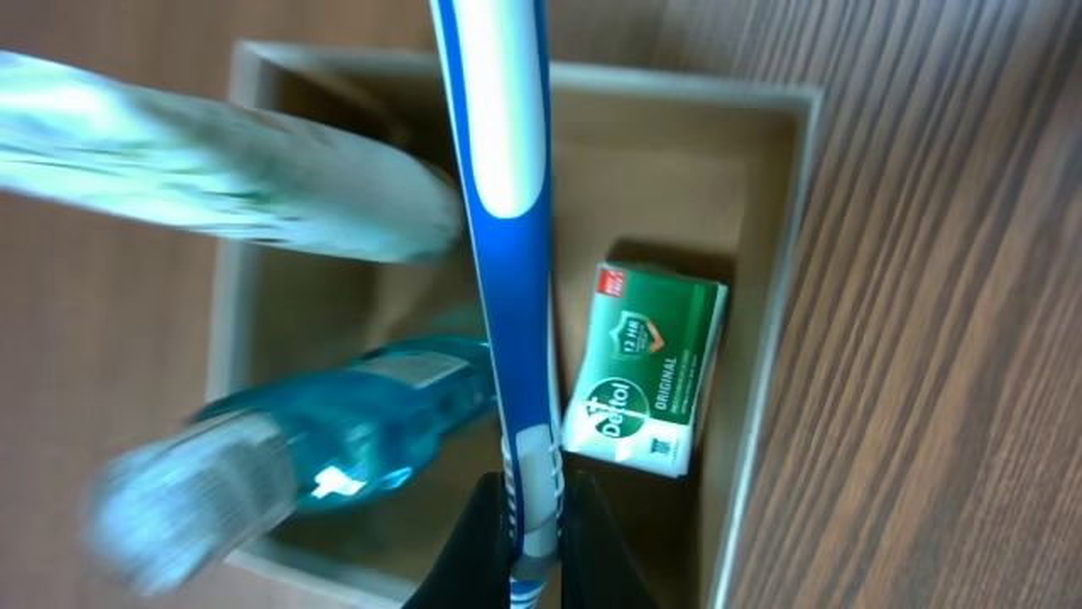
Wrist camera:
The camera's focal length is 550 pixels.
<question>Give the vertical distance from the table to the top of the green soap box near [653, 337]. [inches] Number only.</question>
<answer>1.2</answer>
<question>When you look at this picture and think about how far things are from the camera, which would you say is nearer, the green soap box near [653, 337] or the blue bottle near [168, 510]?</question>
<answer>blue bottle</answer>
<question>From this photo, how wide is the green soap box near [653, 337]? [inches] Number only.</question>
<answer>2.0</answer>
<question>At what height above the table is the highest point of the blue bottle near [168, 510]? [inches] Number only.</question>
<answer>6.9</answer>
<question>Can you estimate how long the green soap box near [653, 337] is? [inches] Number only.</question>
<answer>3.4</answer>
